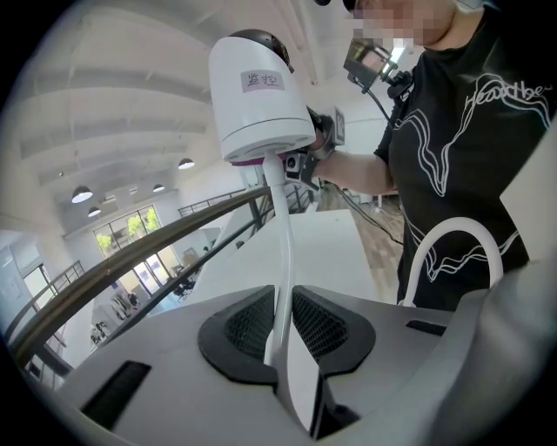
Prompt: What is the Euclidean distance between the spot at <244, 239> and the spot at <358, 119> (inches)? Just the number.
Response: 178.0

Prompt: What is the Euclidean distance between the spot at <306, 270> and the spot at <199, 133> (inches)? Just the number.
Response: 241.7

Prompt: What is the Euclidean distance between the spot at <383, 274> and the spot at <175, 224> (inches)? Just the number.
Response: 74.4

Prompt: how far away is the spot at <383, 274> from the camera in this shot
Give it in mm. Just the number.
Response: 1224

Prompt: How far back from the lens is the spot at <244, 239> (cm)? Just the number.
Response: 335.3

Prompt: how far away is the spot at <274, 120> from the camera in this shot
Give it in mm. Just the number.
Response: 75

